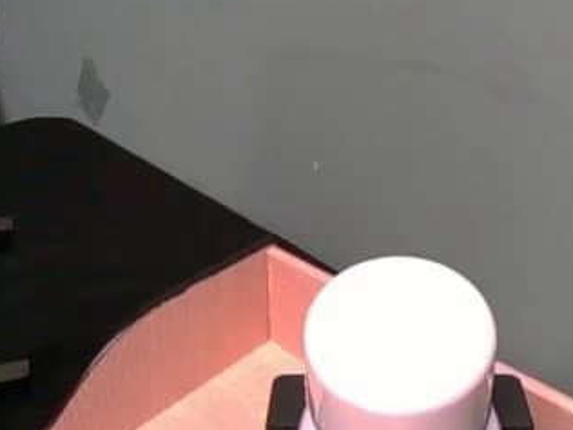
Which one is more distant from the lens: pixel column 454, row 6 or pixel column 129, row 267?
pixel column 129, row 267
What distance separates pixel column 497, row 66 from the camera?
15.6 in
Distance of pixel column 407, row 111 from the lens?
18.1 in
